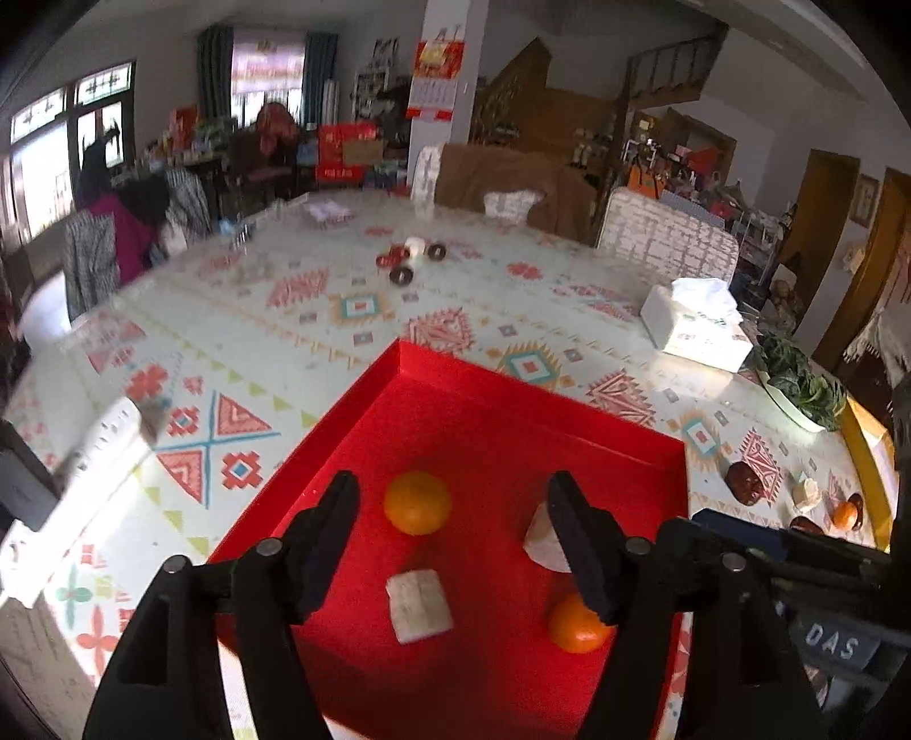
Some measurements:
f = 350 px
Operator: Which vertical edge of the frame is not the closest one to the tissue box at 681,332, right or left?
Robot: left
Operator: For the slowest grab of the tissue box at 681,332, should the gripper parked at the left or right edge of the picture be used?
Robot: left
